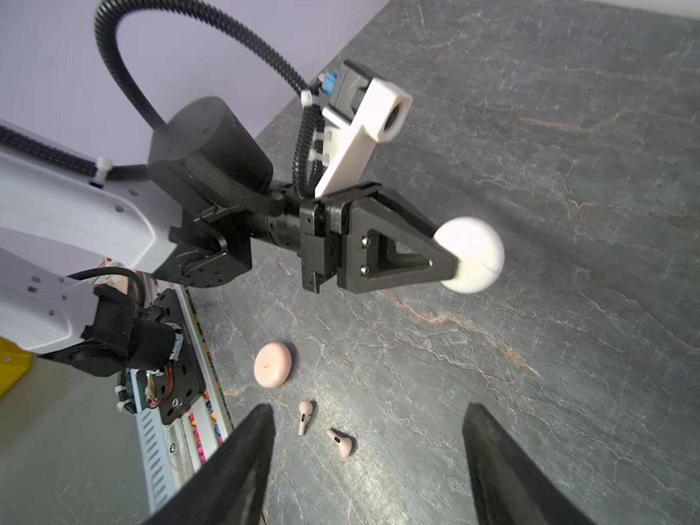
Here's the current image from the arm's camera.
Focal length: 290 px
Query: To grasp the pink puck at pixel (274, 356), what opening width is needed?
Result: Approx. 0.046 meters
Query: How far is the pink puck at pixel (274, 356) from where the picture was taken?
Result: Approx. 0.356 meters
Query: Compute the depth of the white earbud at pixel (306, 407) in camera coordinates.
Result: Approx. 0.327 meters
